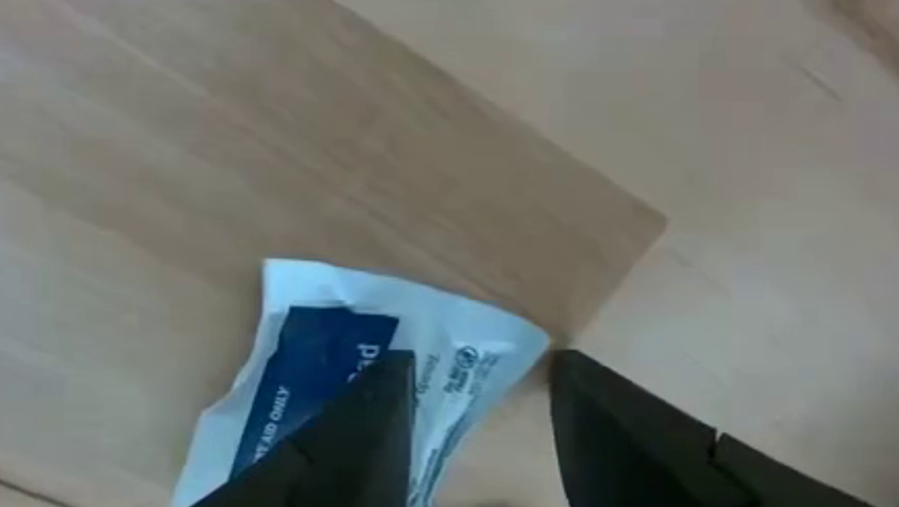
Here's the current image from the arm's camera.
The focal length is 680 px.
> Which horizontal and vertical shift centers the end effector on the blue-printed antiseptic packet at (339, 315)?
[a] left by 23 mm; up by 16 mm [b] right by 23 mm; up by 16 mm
[a] left by 23 mm; up by 16 mm
